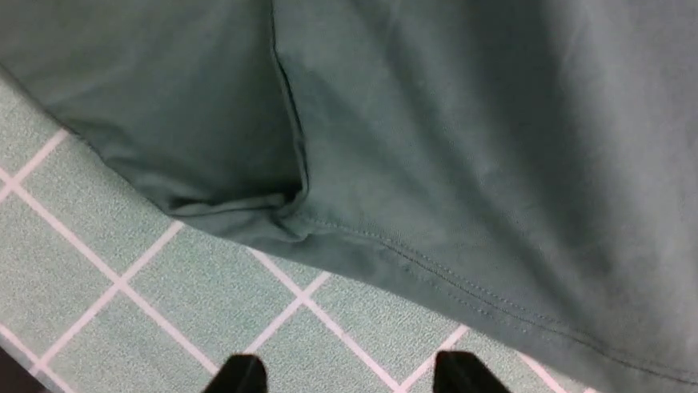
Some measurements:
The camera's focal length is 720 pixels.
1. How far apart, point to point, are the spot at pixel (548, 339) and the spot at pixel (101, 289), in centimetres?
~15.5 centimetres
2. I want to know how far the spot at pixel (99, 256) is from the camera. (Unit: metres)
~0.244 metres
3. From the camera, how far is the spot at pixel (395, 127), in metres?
~0.246 metres
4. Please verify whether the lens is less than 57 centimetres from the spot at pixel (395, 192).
Yes
